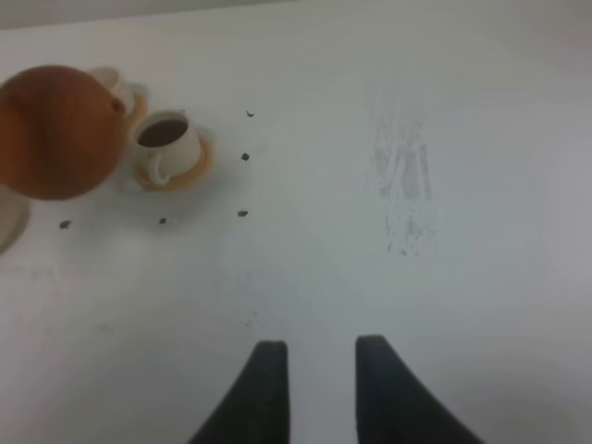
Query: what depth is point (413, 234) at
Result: Looks like 45.3 centimetres.
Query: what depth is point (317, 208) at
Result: Looks like 48.3 centimetres.
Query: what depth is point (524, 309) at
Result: Looks like 40.0 centimetres.
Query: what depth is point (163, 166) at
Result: Looks like 49.6 centimetres.
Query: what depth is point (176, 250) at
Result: Looks like 47.1 centimetres.
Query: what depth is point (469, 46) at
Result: Looks like 60.5 centimetres.
